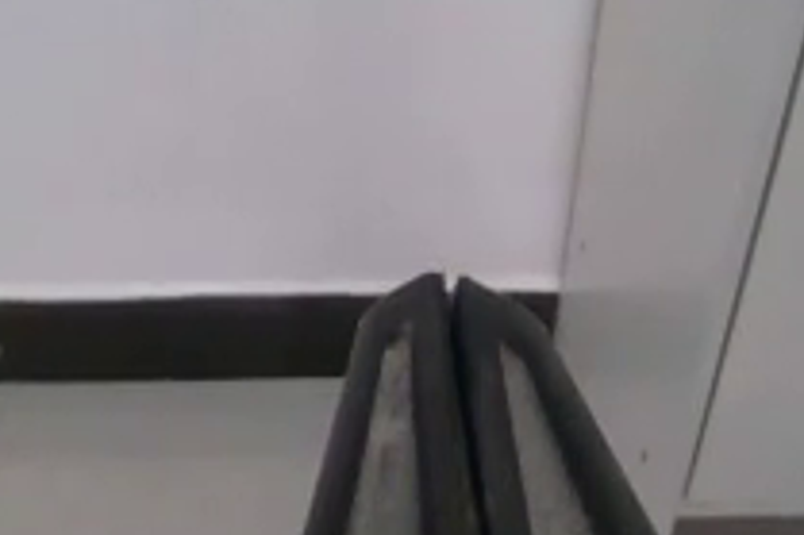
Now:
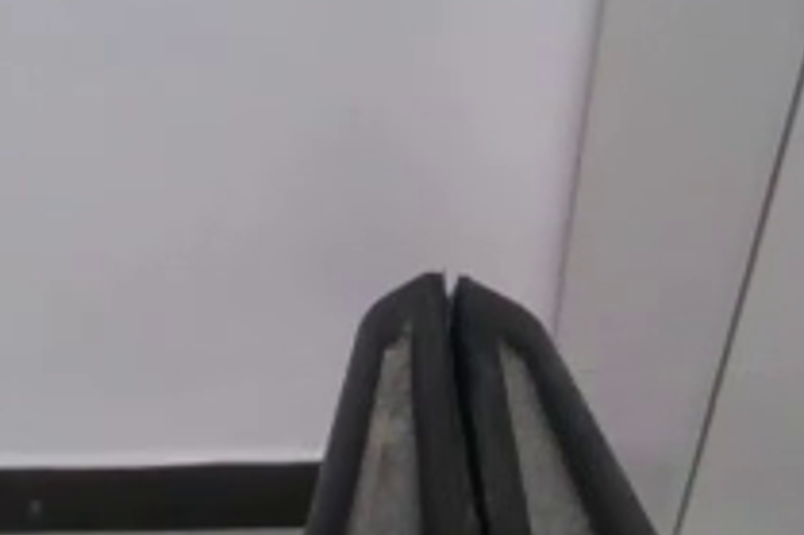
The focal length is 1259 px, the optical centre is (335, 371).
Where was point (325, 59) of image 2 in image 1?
out of view
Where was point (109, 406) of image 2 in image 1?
[79, 225]
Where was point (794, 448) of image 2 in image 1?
out of view
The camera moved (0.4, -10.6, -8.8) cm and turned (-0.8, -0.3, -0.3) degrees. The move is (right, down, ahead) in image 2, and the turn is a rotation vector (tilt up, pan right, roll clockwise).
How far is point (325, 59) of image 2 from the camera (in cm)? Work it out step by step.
Same point in image 1: out of view, so can't triangulate
Depth by eye ≈ 60.4 cm
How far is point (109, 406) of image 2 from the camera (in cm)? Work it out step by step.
Same point in image 1: (79, 225)
Lens distortion: small
With the camera's turn undone = (79, 225) rotated by (0.8, 0.3, 0.3) degrees = (86, 206)
Disparity in y = 206 - 406 = -200 px
Pixels from centre = 206 - 371 = -165 px
Depth = (focal length × move down - pixels from centre × move ahead) / disparity = (1259 × (-10.6) - (-165) × (-8.8)) / (-200) = (-13345.4 - 1452) / (-200) = -14797.4 / (-200) = 74.0 cm
